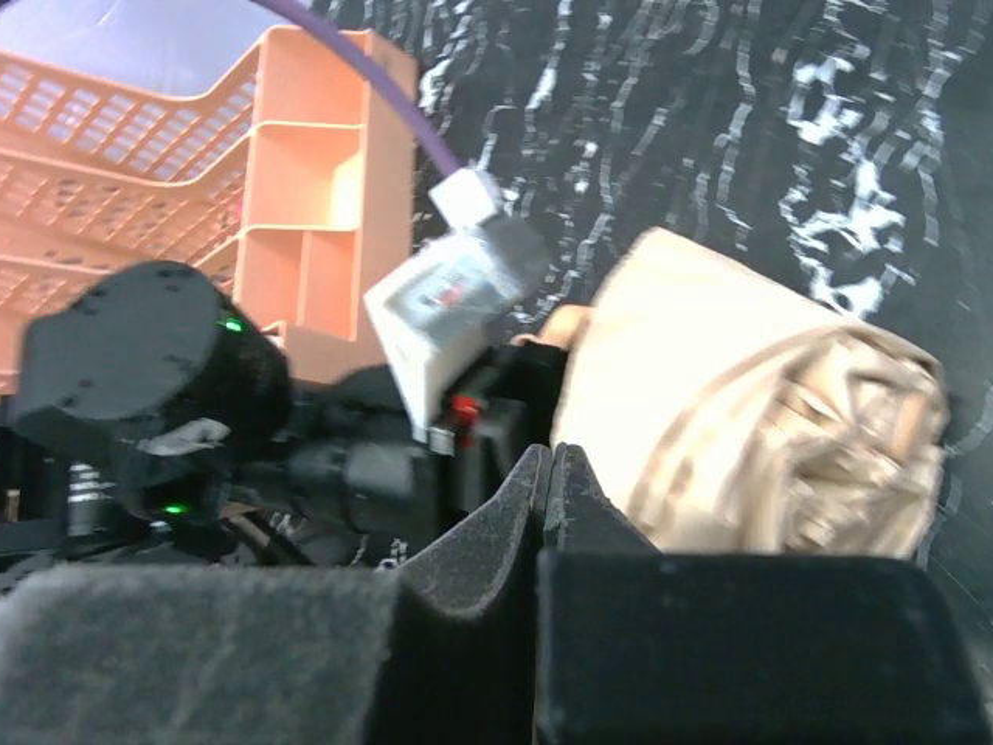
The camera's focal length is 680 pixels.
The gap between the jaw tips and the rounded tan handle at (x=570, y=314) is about 16.9 cm.
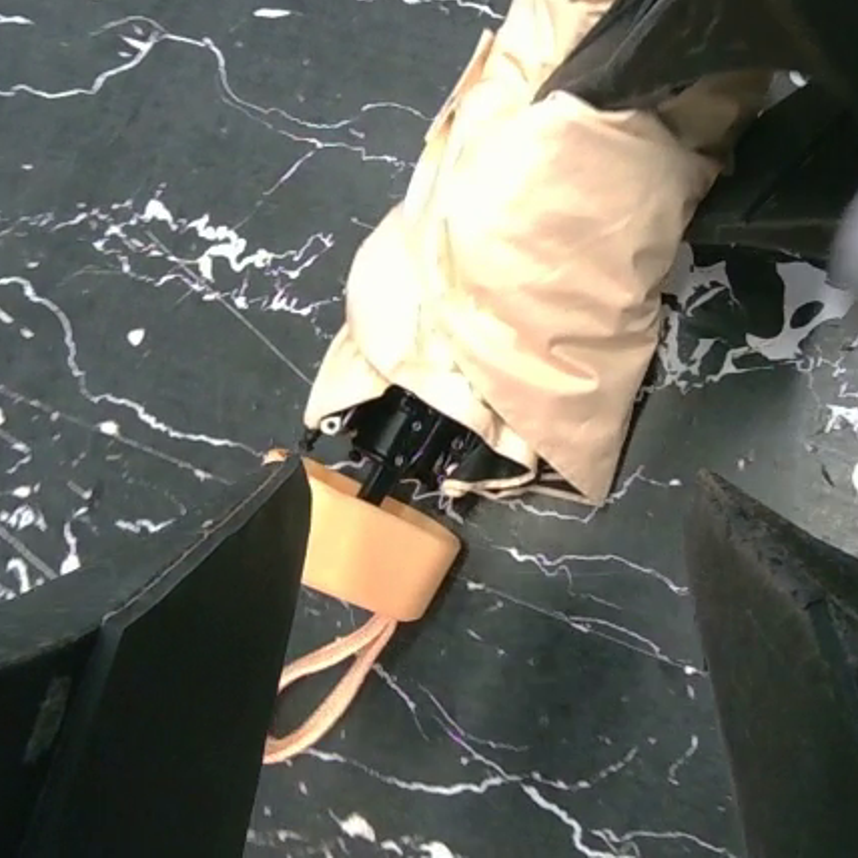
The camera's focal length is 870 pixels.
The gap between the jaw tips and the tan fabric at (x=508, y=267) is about 5.0 cm.
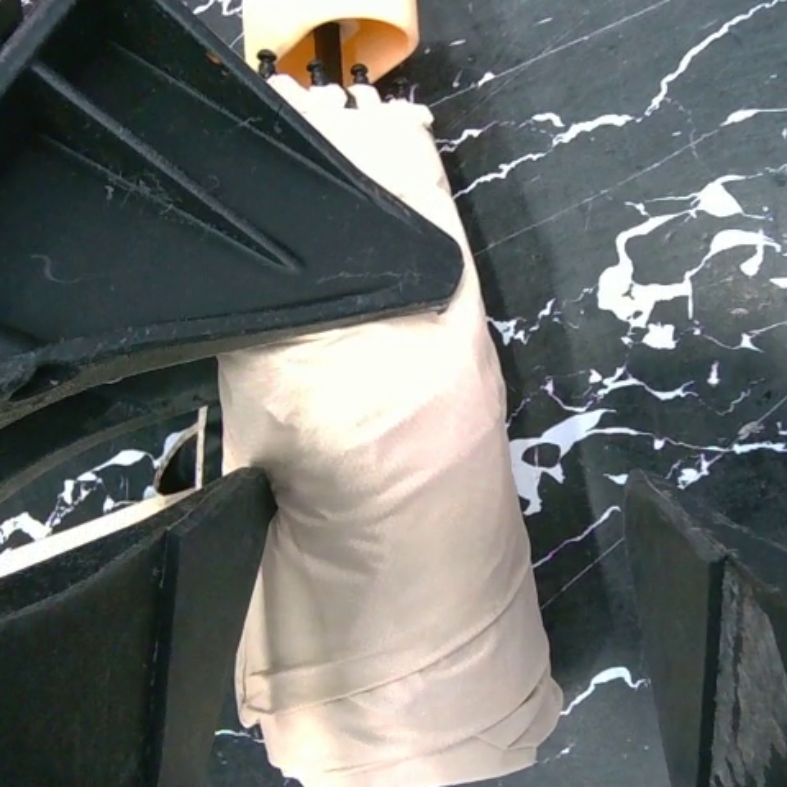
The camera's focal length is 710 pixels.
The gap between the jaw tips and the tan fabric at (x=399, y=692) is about 4.2 cm.
